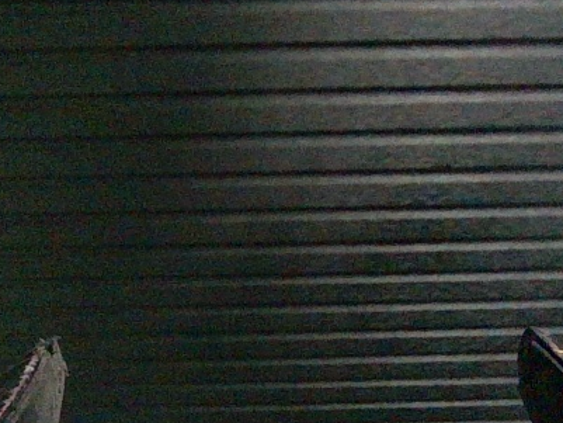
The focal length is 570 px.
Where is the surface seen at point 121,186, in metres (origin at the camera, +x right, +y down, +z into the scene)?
(-0.081, -0.013, 0.281)

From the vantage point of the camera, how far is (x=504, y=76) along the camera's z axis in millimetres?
270

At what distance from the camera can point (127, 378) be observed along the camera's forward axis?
1.123 feet

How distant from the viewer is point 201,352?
340mm

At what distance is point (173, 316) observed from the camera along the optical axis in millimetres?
323

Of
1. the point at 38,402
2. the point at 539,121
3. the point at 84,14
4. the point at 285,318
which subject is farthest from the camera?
the point at 285,318

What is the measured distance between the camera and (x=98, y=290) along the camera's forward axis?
0.310 m

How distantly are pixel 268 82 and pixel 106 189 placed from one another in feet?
0.318

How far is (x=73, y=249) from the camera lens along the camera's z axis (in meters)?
0.295

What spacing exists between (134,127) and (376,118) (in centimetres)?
11.4

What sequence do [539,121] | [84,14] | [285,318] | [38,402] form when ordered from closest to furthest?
[38,402] → [84,14] → [539,121] → [285,318]

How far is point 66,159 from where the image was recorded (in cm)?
26.9

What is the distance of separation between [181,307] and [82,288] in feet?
0.185

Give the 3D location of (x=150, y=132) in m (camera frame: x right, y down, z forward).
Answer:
(-0.062, -0.037, 0.265)

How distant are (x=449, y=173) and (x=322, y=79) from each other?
8.4 cm

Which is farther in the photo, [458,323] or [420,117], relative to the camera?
[458,323]

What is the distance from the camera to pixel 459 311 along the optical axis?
33.8 cm

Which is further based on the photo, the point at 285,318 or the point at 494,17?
the point at 285,318

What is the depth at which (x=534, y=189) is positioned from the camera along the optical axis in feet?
0.995

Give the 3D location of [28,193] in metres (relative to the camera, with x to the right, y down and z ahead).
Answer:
(-0.129, -0.009, 0.281)

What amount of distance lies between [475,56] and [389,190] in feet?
0.244
